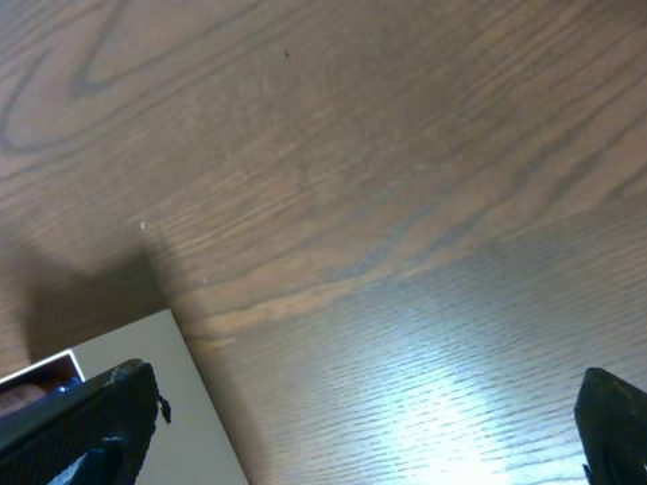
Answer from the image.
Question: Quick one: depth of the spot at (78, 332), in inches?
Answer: 16.7 in, roughly.

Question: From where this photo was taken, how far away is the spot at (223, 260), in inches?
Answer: Close to 13.9 in.

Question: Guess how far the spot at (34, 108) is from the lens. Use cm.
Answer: It's 40.4 cm away.

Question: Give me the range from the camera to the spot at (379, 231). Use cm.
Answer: The depth is 30.3 cm.

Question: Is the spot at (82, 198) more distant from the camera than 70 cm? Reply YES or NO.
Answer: NO

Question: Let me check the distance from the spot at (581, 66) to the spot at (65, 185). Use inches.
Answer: Straight line: 16.3 in.

